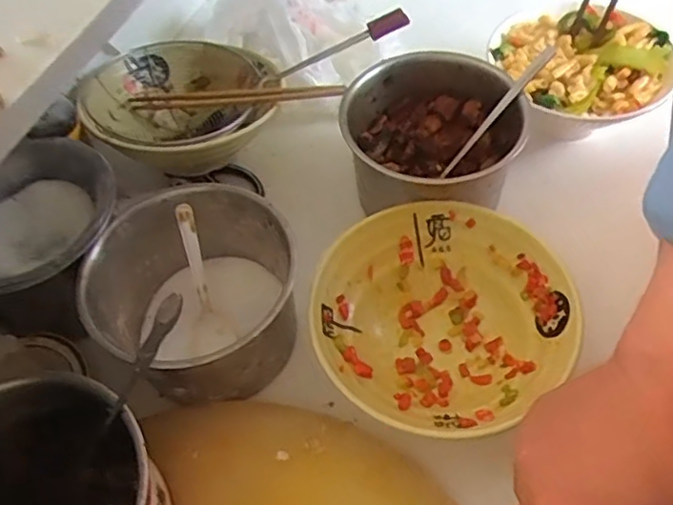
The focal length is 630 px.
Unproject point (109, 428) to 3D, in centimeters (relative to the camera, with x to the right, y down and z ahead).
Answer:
(-14.1, 10.9, 39.1)

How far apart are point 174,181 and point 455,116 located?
10.95 inches

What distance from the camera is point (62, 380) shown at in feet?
1.28

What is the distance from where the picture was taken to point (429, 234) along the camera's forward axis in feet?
1.71

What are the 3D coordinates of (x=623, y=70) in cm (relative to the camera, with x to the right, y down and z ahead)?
(26.3, -16.7, 57.6)

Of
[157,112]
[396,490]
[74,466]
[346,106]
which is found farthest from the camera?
[157,112]

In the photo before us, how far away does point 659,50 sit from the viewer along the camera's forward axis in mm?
583

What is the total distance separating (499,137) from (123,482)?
40.5cm

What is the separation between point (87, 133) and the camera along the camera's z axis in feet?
1.84

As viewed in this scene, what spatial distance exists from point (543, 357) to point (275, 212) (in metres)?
0.22

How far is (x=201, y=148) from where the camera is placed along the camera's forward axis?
535mm

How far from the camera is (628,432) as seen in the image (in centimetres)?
30.5

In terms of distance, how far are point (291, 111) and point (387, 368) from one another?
312 millimetres

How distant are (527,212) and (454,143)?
0.10m

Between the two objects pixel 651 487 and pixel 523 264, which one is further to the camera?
pixel 523 264

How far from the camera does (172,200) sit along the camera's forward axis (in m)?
0.49

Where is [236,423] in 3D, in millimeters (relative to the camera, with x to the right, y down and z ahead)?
(-73, 126, 463)

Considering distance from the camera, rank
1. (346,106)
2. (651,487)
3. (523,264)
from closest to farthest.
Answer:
(651,487) < (523,264) < (346,106)

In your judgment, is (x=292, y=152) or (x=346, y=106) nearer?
(x=346, y=106)

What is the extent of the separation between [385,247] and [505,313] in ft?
0.36

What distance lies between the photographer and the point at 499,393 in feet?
1.50

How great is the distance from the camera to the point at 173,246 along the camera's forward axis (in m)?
0.54

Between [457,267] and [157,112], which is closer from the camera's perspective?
[457,267]
